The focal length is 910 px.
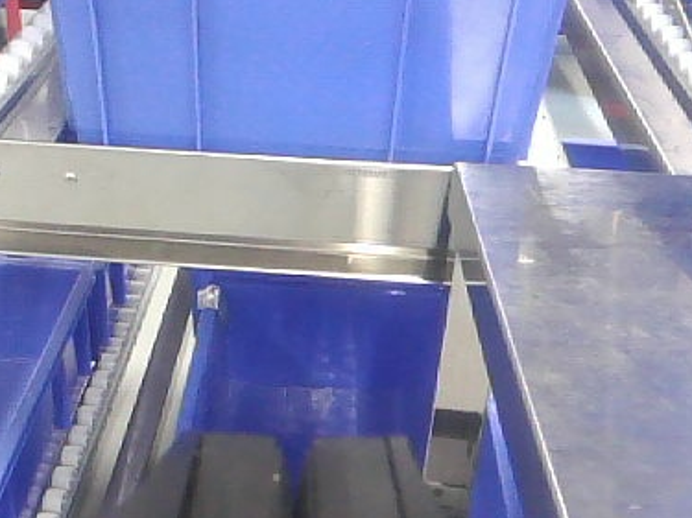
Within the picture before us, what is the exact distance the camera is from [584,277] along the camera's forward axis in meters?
0.47

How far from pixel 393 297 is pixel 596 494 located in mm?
875

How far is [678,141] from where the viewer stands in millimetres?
657

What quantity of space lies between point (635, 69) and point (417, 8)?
0.863 ft

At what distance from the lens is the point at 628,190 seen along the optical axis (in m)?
0.58

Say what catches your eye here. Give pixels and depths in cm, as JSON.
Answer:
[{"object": "shelf", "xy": [87, 200], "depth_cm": 63.6}]

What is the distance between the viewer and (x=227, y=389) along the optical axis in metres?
1.21

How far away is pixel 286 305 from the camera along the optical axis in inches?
47.02

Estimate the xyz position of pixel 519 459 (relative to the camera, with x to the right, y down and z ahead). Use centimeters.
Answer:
(7.2, 8.4, 38.6)

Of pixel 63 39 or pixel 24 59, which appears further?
pixel 24 59

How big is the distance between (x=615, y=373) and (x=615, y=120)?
0.35m

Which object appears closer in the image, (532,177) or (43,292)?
(532,177)

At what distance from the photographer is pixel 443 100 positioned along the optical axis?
60.6 centimetres

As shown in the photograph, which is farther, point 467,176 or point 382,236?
point 382,236

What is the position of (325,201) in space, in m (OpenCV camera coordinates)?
(-0.014, -0.040, 0.632)

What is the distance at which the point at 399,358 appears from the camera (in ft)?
4.08

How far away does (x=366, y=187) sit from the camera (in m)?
0.62

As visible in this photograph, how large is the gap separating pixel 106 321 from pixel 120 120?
644 mm
